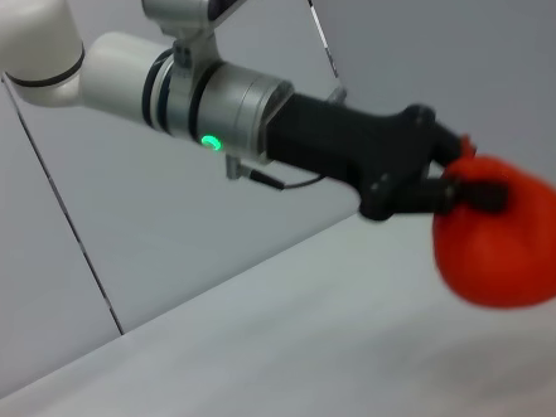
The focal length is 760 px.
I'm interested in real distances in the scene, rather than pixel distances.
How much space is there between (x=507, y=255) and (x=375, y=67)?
1.786 feet

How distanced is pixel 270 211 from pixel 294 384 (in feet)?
1.260

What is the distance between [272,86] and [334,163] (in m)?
0.063

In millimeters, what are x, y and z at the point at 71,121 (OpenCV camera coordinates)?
(-243, -102, 897)

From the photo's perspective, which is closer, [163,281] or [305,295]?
[305,295]

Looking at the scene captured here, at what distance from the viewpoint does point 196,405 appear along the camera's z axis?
69.2cm

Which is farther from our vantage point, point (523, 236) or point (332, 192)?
point (332, 192)

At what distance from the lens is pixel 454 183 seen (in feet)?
1.501

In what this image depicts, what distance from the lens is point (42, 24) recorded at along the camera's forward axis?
489 mm

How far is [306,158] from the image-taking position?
48.0 centimetres

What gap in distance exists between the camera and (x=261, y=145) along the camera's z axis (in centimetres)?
48.5

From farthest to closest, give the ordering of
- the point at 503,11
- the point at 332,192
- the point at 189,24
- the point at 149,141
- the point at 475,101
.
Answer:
the point at 332,192
the point at 149,141
the point at 475,101
the point at 503,11
the point at 189,24

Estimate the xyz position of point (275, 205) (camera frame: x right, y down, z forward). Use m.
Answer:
(-0.003, -0.003, 1.014)

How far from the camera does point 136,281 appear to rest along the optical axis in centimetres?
95.3

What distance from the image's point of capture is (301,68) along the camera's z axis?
1.004 meters

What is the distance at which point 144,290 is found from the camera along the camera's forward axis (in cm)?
95.8

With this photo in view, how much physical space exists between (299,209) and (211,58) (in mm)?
557

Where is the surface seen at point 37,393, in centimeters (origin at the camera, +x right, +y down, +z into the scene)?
(-27.0, 20.7, 86.5)

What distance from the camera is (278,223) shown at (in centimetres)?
101.9

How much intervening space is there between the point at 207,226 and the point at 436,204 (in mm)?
558

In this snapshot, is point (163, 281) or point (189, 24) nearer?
point (189, 24)

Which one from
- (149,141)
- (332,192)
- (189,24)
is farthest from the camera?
(332,192)

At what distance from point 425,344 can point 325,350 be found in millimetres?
98
